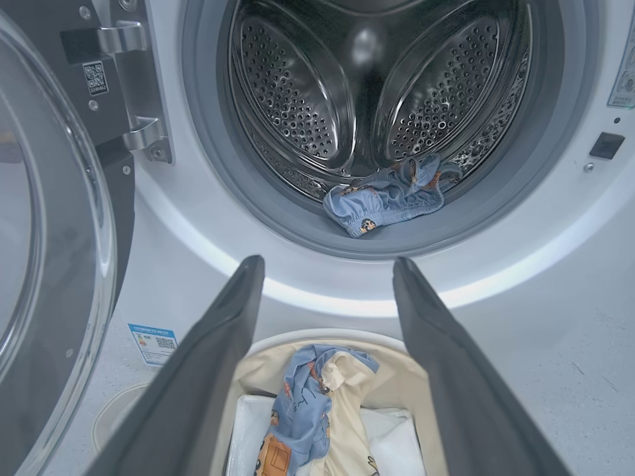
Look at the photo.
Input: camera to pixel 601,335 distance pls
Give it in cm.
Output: 69.9 cm
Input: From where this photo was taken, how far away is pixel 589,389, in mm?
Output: 596 mm
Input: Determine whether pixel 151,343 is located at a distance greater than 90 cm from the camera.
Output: nope
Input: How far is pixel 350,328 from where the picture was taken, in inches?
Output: 17.0 in
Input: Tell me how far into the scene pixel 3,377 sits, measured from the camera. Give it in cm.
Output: 22.6 cm
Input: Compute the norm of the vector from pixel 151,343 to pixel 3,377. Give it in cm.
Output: 30.6 cm
